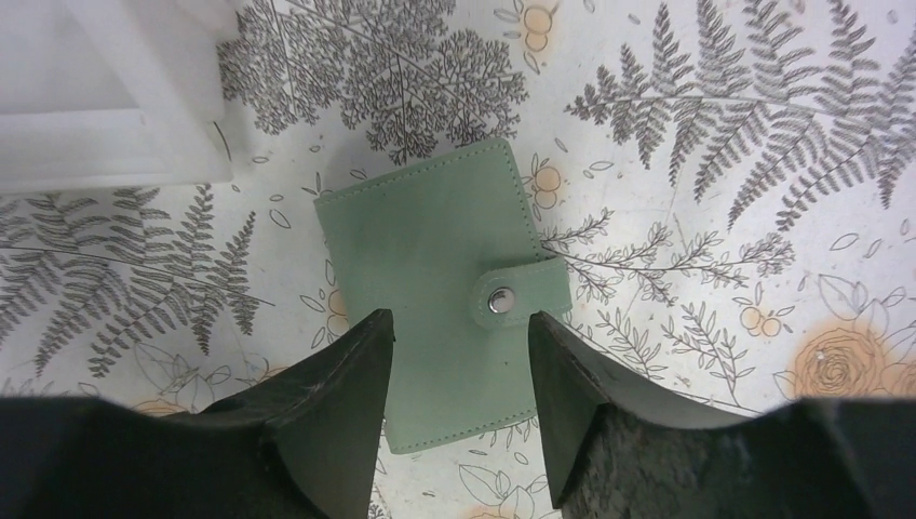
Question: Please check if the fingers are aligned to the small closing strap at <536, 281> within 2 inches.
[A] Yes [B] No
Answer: [A]

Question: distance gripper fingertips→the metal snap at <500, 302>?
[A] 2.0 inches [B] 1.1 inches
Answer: [B]

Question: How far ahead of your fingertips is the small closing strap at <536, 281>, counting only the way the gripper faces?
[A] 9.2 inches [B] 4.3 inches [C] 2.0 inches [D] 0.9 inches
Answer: [D]

